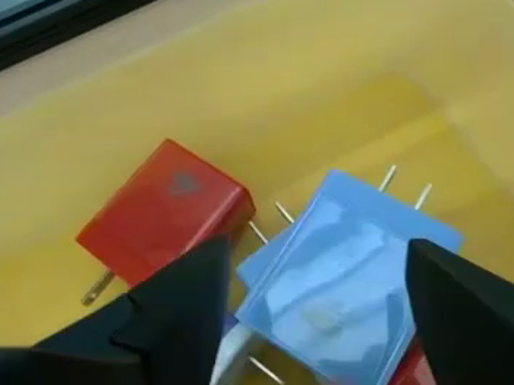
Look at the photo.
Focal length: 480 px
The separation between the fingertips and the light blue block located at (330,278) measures 0.03 metres.
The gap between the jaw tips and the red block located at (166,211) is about 0.09 metres.
